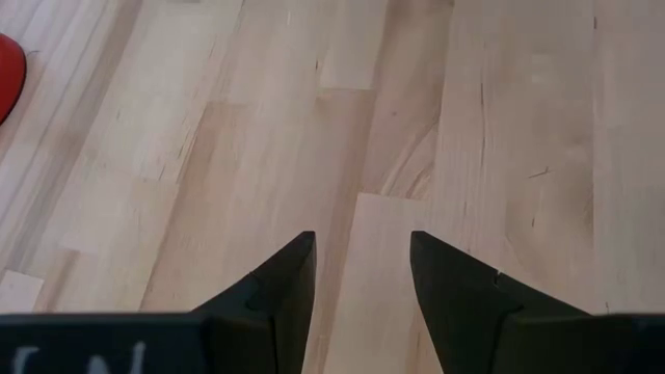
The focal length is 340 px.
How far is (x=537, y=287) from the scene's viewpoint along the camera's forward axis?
191 millimetres

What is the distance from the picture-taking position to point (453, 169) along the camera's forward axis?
0.721 ft

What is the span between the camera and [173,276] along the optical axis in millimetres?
238

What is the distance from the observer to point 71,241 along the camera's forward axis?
26.5 cm

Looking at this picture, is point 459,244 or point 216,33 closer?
point 459,244

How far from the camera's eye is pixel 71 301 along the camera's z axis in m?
0.249

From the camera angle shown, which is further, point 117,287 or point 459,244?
point 117,287

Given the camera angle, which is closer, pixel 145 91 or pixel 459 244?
pixel 459 244

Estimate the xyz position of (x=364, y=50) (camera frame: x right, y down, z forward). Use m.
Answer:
(0.022, -0.109, 0.261)

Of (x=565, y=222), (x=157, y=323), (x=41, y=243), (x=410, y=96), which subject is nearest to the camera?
(x=157, y=323)

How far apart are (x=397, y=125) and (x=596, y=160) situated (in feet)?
0.407

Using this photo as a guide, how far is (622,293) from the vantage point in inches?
7.16

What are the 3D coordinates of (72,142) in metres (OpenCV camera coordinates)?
(-0.234, -0.042, 0.295)

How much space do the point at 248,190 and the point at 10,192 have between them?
22.7 cm

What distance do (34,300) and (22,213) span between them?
0.079m

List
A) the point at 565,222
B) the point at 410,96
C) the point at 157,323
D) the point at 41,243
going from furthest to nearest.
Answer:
the point at 41,243 > the point at 410,96 > the point at 565,222 > the point at 157,323

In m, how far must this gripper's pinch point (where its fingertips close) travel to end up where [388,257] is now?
0.108

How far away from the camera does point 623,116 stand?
20.8 cm

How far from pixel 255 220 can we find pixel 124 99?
0.178 m

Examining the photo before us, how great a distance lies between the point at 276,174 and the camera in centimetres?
24.5

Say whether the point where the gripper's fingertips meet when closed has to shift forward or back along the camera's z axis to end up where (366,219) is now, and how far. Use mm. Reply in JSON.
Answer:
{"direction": "forward", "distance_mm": 112}

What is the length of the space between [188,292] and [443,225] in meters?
0.177

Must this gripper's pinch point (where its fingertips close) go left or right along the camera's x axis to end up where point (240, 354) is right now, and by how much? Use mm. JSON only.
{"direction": "left", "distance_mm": 23}

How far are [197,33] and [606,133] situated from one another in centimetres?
32.6

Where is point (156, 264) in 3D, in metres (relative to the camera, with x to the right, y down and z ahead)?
(-0.130, 0.054, 0.243)

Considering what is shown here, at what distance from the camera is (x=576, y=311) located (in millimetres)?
62

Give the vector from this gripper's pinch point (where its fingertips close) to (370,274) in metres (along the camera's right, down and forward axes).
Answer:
(0.012, 0.034, 0.102)
